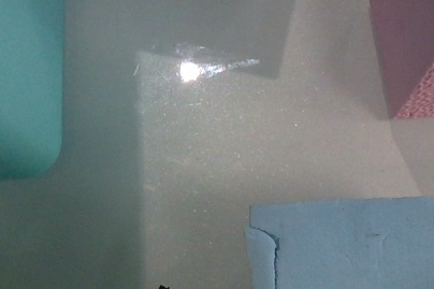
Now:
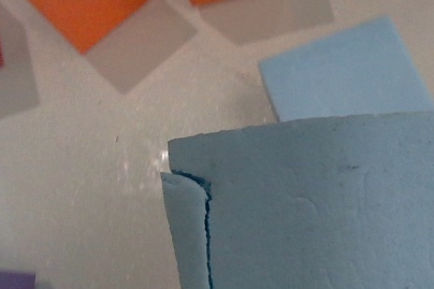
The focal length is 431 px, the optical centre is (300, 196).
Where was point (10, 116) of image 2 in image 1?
out of view
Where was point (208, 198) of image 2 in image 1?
moved
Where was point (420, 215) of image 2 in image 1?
moved
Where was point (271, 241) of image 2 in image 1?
moved
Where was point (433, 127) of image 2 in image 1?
moved
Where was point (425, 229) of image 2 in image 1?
moved
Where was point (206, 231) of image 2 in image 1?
moved
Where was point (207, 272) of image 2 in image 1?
moved
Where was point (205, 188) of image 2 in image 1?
moved
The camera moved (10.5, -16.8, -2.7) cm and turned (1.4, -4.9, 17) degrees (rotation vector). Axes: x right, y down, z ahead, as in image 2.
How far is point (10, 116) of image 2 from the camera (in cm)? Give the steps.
Same point in image 1: out of view, so can't triangulate
Depth ≈ 25.9 cm
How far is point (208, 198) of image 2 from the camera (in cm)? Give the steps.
Same point in image 1: it moved, so can't triangulate
Depth ≈ 6.4 cm
